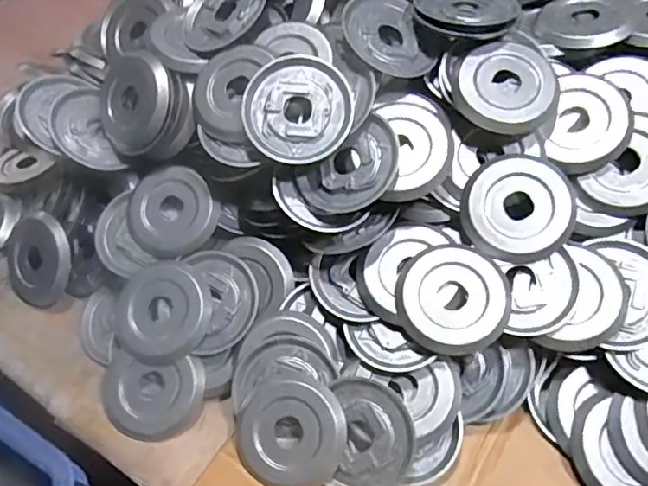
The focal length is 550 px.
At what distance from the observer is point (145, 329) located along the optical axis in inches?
18.34

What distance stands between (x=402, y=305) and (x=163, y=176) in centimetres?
24.7

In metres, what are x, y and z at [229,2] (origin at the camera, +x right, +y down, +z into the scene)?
(-0.084, -0.215, 0.493)

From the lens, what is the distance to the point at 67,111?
505 millimetres

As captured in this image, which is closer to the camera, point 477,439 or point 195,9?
point 477,439

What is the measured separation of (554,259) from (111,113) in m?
0.405

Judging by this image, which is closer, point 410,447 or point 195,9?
point 410,447

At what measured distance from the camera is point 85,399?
0.468 m

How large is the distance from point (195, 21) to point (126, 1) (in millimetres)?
88

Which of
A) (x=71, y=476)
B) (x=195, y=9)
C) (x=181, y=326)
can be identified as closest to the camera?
(x=71, y=476)

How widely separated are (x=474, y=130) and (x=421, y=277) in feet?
0.426

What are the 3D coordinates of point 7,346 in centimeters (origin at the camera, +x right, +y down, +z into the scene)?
(-28.7, 9.4, 49.9)

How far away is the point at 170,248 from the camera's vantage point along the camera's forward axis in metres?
0.491

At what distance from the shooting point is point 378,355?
43.2cm

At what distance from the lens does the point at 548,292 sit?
1.397ft

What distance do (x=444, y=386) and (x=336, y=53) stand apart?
0.924 feet

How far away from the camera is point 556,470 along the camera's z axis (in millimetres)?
413

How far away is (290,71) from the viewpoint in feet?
1.458

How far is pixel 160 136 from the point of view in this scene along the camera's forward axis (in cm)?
48.1

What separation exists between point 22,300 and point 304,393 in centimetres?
29.7

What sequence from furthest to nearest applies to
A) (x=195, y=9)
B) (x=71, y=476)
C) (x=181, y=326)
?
(x=195, y=9) > (x=181, y=326) > (x=71, y=476)

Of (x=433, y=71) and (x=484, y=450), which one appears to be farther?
(x=433, y=71)

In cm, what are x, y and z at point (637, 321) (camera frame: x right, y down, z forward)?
(23.3, 5.8, 41.3)
